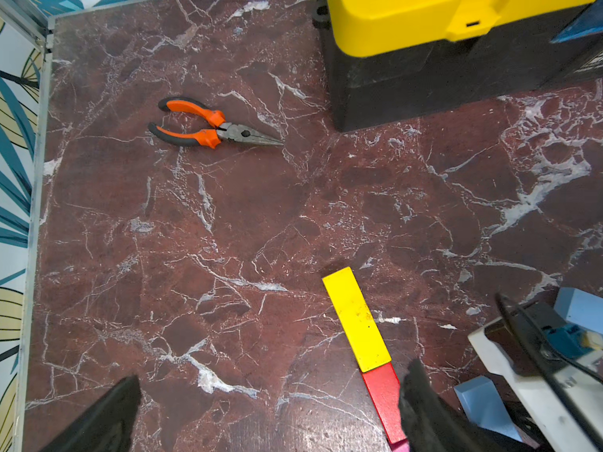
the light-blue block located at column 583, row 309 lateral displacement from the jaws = 27.7 cm to the right
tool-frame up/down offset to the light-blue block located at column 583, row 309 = 7.1 cm down
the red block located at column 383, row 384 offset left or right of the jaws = 10.7 cm to the right
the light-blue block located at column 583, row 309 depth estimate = 23.3 cm
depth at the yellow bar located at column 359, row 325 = 25.7 cm
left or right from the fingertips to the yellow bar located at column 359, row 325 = right
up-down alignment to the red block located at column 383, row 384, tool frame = 13.9 cm down
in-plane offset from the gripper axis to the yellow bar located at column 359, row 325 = 8.8 cm to the right, 10.0 cm down
